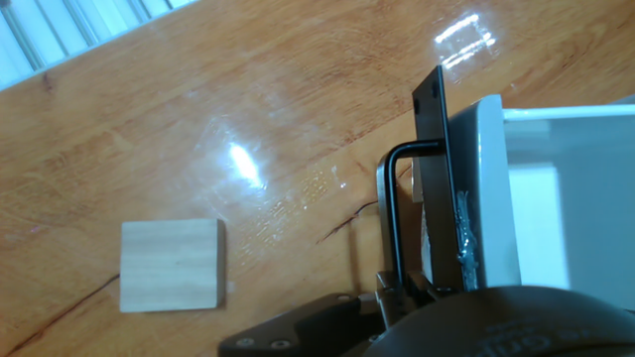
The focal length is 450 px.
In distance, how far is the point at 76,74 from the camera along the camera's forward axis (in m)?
0.356

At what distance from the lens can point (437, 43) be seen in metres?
0.403

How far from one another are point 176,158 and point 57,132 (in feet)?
0.299

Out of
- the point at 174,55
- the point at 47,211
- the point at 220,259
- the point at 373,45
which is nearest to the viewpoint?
the point at 220,259

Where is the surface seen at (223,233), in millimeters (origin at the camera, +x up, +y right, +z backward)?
(-42, -80, -358)

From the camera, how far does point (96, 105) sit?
1.167ft

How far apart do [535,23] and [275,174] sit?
0.280 meters

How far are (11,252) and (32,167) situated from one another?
0.065 m

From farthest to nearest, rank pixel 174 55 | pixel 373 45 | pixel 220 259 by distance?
pixel 373 45 → pixel 174 55 → pixel 220 259

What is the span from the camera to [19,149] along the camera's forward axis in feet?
1.127

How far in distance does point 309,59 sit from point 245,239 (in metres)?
0.161

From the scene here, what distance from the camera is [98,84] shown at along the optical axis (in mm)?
358

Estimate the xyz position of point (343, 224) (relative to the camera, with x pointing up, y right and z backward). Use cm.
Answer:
(-3.7, 1.7, -37.3)

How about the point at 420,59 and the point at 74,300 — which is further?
the point at 420,59

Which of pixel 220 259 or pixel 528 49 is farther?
pixel 528 49

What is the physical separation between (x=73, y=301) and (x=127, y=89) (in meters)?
0.168

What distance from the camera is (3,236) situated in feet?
1.098

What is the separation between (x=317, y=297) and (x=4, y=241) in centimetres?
23.9

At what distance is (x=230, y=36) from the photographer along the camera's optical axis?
1.240 ft

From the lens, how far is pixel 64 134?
0.350 metres

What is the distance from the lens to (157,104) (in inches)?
14.27

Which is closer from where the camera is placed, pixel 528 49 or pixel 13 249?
pixel 13 249

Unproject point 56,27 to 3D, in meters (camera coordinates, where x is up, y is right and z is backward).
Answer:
(0.122, -0.213, -0.359)
